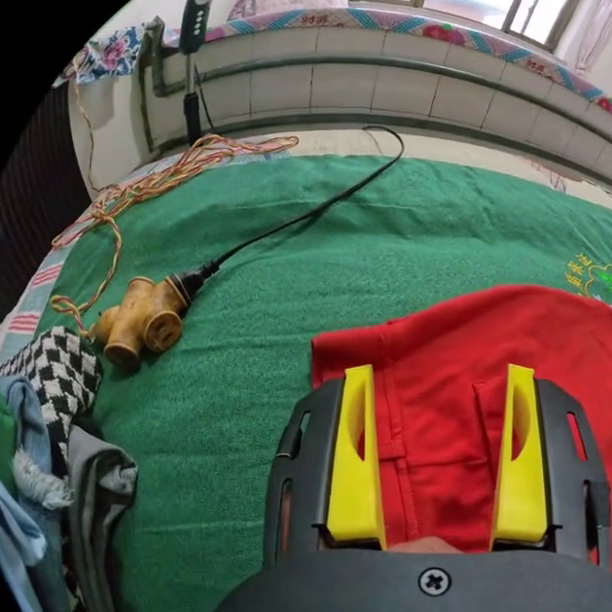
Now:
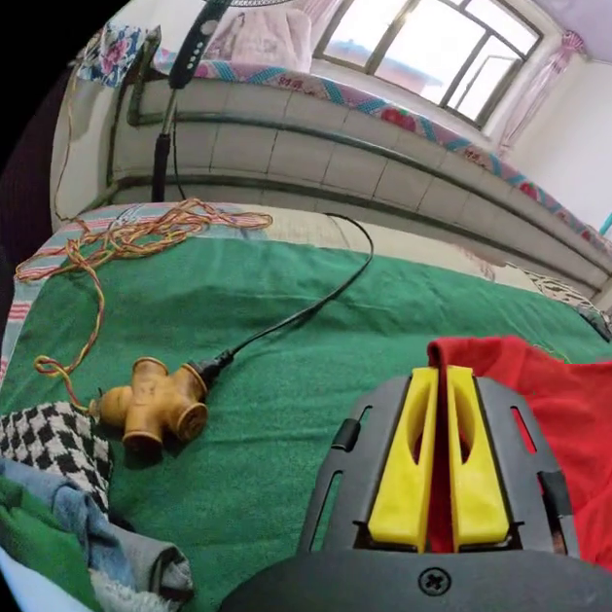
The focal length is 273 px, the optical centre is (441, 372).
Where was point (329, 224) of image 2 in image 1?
[363, 136]
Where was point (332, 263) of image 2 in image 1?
[350, 166]
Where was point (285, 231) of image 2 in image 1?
[310, 147]
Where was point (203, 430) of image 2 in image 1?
[178, 340]
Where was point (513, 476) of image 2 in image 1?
moved
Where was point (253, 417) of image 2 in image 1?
[223, 324]
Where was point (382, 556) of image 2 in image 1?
on the gripper
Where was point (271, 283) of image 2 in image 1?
[275, 191]
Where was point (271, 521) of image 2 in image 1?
[211, 435]
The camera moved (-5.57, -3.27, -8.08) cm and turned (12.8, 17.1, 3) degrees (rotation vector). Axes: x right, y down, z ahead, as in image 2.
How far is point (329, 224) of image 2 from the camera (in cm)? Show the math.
In image 1: (363, 136)
Lens distortion: too large to triangulate
Depth ~ 49.4 cm
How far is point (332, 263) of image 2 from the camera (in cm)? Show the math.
In image 1: (350, 166)
Lens distortion: too large to triangulate
Depth ~ 37.1 cm
